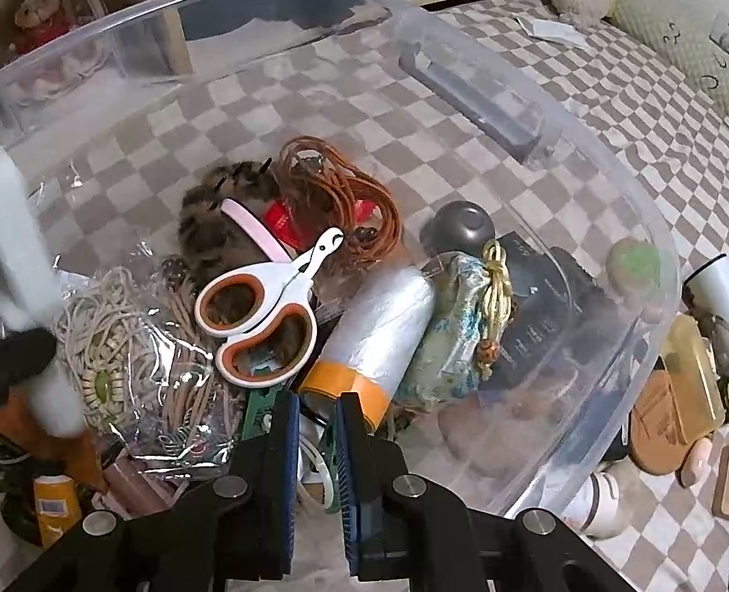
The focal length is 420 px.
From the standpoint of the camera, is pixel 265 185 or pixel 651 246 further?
pixel 265 185

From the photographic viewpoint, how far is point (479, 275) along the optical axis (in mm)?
202

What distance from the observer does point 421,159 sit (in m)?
0.405

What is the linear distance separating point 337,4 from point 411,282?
0.166m

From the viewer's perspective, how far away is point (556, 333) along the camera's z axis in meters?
0.283

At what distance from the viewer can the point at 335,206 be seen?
24.6 centimetres

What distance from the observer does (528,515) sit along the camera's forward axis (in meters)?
0.070

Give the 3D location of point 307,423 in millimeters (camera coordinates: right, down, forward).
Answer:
(-27, 62, 195)

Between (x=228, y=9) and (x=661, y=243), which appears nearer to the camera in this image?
(x=661, y=243)

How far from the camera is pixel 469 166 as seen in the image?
1.348ft

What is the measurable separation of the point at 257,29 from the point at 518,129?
0.160 meters

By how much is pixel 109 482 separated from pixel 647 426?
40.5 cm

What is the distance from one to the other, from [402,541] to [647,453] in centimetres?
34.1

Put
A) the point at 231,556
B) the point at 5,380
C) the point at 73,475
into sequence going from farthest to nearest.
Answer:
the point at 73,475 > the point at 5,380 > the point at 231,556

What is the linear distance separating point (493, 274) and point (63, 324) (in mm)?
233

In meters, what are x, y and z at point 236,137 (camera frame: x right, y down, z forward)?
(-0.123, -0.157, 0.382)

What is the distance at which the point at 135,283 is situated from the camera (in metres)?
0.214

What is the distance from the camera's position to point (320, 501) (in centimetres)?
19.1

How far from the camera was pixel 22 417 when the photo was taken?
6.56 inches

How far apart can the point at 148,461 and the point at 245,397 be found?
0.201 feet

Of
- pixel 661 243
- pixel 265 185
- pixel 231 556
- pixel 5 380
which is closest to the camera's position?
pixel 231 556

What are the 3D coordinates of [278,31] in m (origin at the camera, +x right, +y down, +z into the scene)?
(-0.048, -0.163, 0.220)
